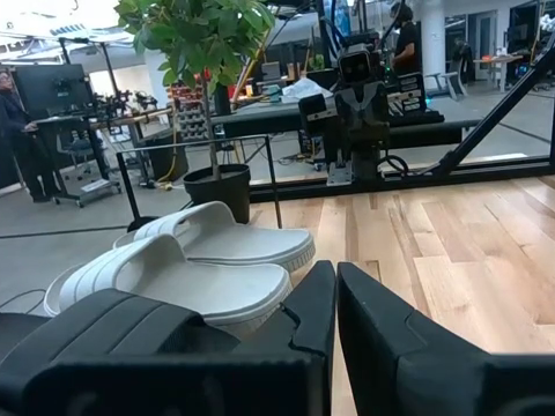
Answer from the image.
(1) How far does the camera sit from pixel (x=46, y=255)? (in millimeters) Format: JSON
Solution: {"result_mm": 2451}
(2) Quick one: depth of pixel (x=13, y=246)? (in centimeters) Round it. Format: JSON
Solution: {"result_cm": 267}
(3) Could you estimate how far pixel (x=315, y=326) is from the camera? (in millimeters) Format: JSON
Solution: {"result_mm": 66}
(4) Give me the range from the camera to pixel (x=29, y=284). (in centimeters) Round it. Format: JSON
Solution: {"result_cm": 216}
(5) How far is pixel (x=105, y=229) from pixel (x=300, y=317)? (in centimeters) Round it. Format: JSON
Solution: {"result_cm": 285}
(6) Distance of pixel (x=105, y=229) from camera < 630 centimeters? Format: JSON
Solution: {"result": true}
